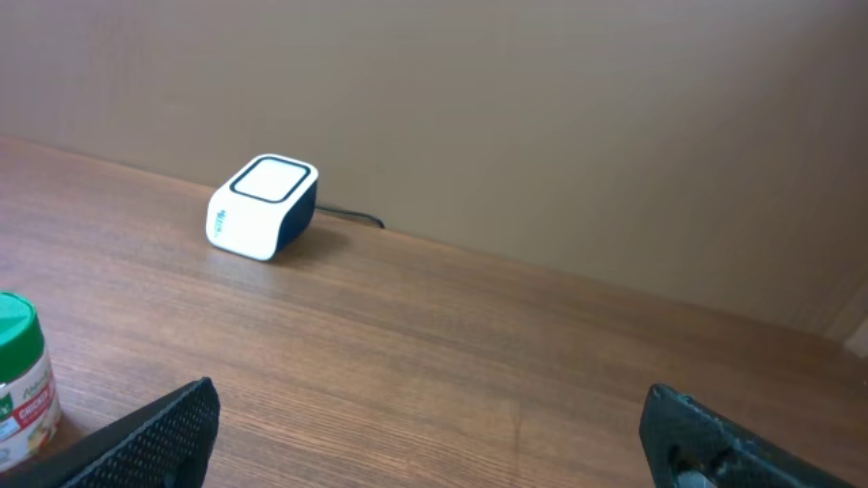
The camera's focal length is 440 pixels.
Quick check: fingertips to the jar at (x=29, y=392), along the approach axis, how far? Estimated 0.111 m.
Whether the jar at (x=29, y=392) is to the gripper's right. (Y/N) N.
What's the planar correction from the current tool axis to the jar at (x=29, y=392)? Go 0.222 m to the left and 0.104 m down.
